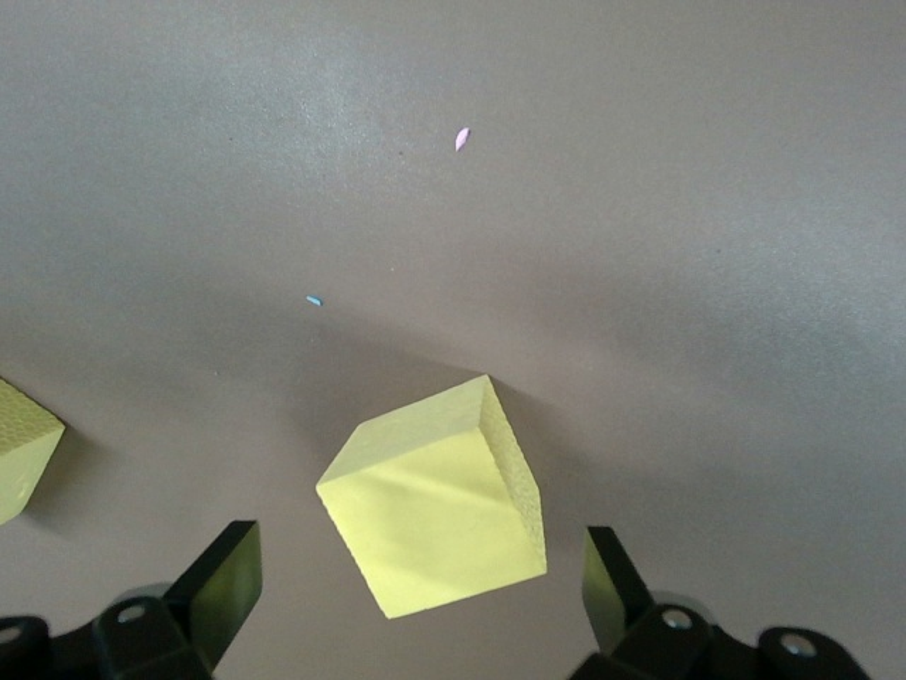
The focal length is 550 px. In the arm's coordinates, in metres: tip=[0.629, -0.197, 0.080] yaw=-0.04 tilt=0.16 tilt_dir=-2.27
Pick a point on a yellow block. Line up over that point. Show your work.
Yellow block: at (429, 492)
Going straight down, the gripper lands at: (435, 508)
Gap right in the image ≈ -0.002 m
Gap up in the image ≈ 0.006 m
Image right, in the arm's axes = (cos(yaw), sin(yaw)) = (cos(-0.04), sin(-0.04)) = (0.999, -0.040)
Image up, in the arm's axes = (-sin(yaw), cos(yaw)) = (0.040, 0.999)
Move = gap right · image right + gap up · image up = -0.002 · (0.999, -0.040) + 0.006 · (0.040, 0.999) = (-0.002, 0.006) m
Goal = tip + move = (0.629, -0.197) + (-0.002, 0.006) = (0.627, -0.191) m
Length of the move = √((-0.002)² + 0.006²) = 0.006 m
Lined up before the move (within 0.02 m)? 0.006 < 0.02, so yes
